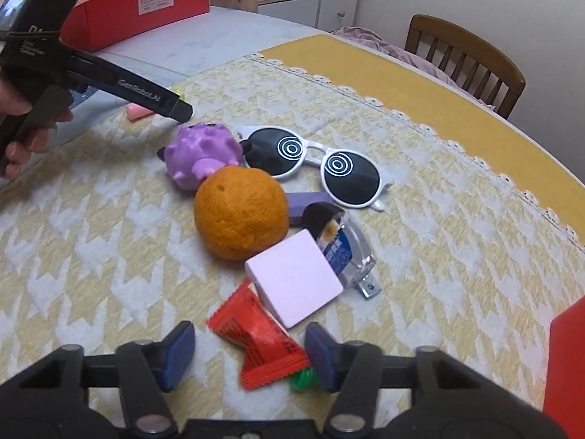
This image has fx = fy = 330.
- the pale pink block seen at (x=294, y=280) how wide
Report lengths in metres. No need to be exact. Number only.
= 0.04
- need distance the purple spiky toy seen at (x=200, y=148) to the red snack packet seen at (x=242, y=320)
Report lengths in metres. No need to be exact. Number only.
= 0.11
- Which object, the purple spiky toy seen at (x=200, y=148) or the red snack packet seen at (x=242, y=320), has more distance to the camera?
= purple spiky toy
- Distance of the red box seen at (x=109, y=18) from the lens? Report lengths in metres. No need to be exact. Number only.
= 0.41
- Give an estimate of the distance between the red box seen at (x=109, y=18) and the pale pink block seen at (x=294, y=280). Report lengths in metres. No need to be exact. Number only.
= 0.53
